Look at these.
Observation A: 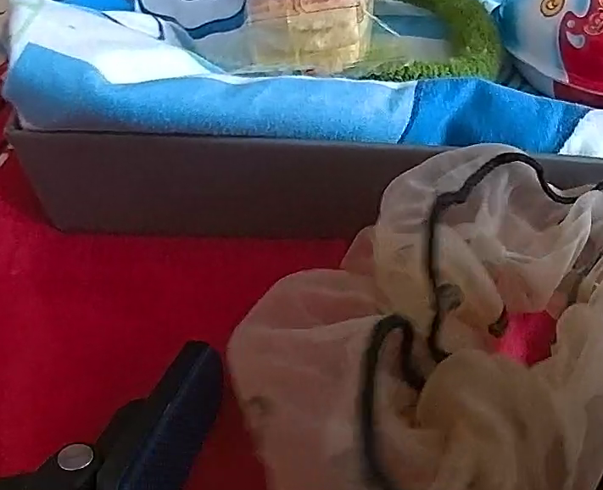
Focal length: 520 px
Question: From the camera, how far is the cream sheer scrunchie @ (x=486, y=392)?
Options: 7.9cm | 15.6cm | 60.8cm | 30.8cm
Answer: 7.9cm

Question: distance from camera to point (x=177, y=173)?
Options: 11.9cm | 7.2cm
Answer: 11.9cm

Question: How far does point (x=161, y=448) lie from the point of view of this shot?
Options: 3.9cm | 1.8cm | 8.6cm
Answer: 8.6cm

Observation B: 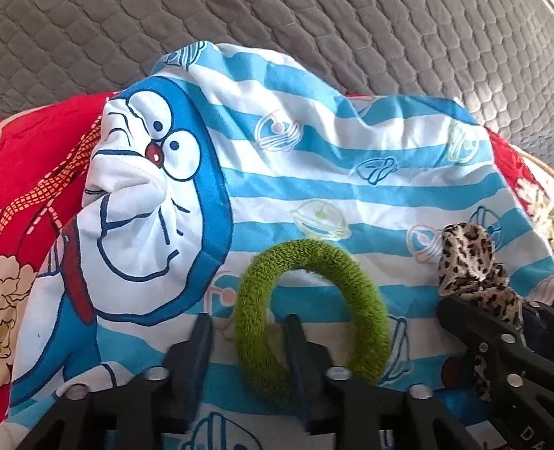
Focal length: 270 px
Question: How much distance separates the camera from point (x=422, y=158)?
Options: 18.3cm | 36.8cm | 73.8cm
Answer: 18.3cm

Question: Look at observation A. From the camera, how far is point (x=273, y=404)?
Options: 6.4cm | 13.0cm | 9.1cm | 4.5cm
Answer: 9.1cm

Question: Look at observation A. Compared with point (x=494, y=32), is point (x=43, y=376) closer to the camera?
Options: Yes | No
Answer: Yes

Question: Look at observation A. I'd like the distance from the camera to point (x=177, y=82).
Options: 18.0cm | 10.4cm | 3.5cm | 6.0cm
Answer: 10.4cm

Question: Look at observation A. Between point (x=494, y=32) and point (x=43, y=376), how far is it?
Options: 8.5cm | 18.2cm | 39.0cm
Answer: 18.2cm

